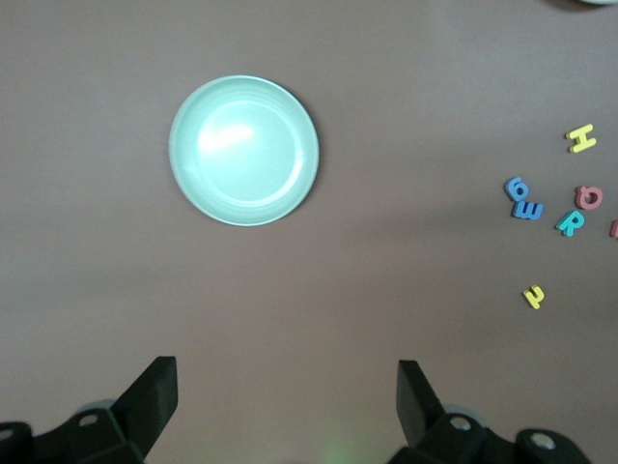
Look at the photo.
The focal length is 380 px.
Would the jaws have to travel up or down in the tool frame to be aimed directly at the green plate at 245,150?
It's up.

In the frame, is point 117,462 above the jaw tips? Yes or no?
No.

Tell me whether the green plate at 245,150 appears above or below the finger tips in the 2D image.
In the 2D image, the green plate at 245,150 is above the finger tips.

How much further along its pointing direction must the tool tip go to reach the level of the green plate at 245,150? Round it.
0.37 m from the fingertips.

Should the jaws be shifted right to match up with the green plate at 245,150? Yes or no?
no

